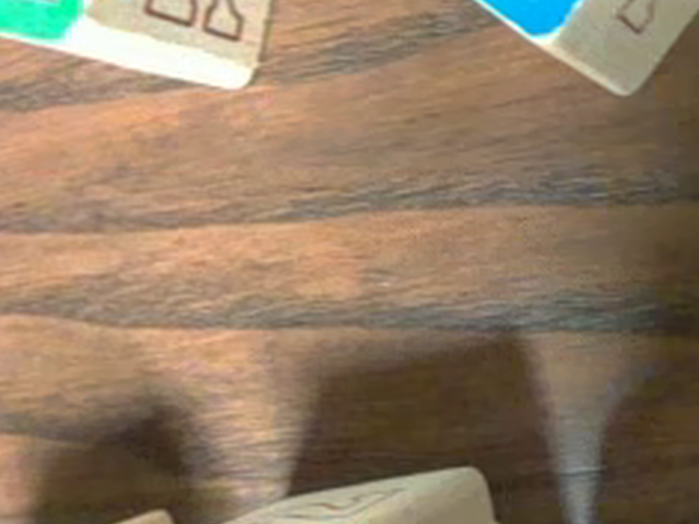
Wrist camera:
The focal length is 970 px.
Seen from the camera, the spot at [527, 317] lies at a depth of 114 mm.
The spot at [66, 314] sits 149 mm from the camera.
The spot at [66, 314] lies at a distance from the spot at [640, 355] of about 84 mm.
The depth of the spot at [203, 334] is 137 mm.
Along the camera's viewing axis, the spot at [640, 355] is 107 mm out.
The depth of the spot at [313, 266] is 129 mm.
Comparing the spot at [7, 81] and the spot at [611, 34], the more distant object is the spot at [7, 81].
